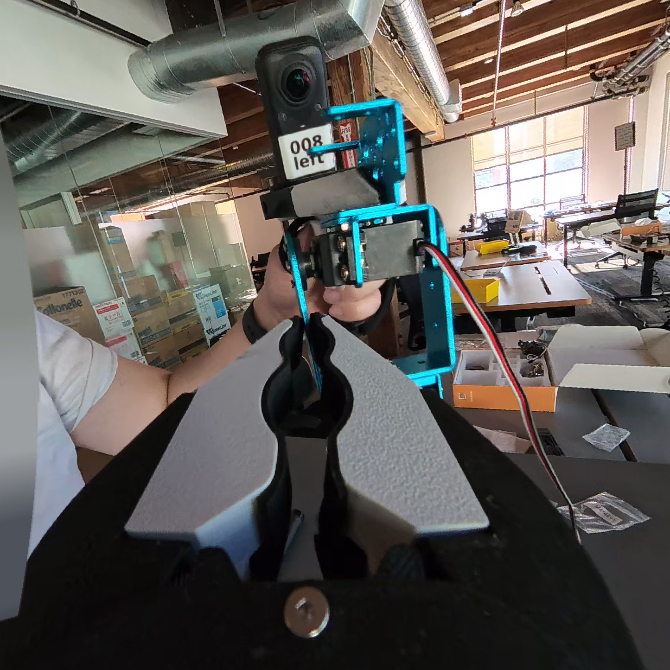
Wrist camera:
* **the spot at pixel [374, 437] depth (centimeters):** 8.2
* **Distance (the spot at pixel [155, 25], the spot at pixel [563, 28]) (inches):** 189.4
